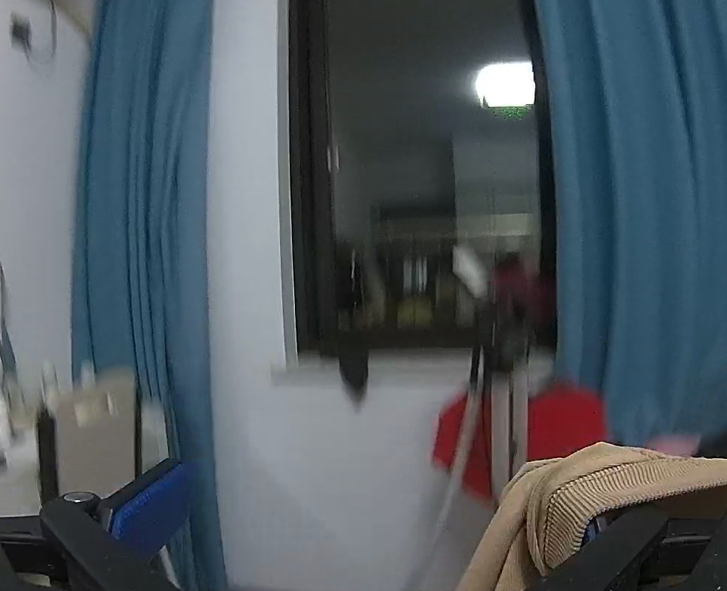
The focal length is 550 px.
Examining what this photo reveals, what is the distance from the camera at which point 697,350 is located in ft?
4.29

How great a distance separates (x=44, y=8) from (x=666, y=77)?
6.671ft

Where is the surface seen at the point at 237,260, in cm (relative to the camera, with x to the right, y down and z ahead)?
(-40.3, -11.3, 173.6)

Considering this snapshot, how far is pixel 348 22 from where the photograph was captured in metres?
1.73

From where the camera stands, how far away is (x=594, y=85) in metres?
1.33

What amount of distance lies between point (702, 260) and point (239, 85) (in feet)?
5.00

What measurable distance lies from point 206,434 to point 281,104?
3.605ft

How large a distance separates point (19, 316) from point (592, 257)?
66.78 inches

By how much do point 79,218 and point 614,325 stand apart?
1.74 meters

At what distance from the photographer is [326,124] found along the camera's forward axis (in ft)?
5.78

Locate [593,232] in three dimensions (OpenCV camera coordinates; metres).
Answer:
(0.596, -0.169, 1.341)

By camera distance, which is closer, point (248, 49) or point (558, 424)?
point (558, 424)

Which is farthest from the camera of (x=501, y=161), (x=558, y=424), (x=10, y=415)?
(x=501, y=161)

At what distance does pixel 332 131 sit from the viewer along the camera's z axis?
1.75 m

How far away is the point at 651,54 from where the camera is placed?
128.0 cm

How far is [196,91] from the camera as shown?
169.5cm

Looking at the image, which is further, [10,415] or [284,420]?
[284,420]

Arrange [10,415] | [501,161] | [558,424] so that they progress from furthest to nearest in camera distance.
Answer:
[501,161], [10,415], [558,424]

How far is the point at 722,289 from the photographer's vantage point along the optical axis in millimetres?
1302

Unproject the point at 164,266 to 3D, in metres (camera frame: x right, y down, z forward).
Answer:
(-0.639, -0.098, 1.695)

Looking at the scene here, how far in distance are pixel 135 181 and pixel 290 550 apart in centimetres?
131.2

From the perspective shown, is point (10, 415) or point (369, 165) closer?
point (10, 415)

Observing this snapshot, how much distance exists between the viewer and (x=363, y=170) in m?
1.72
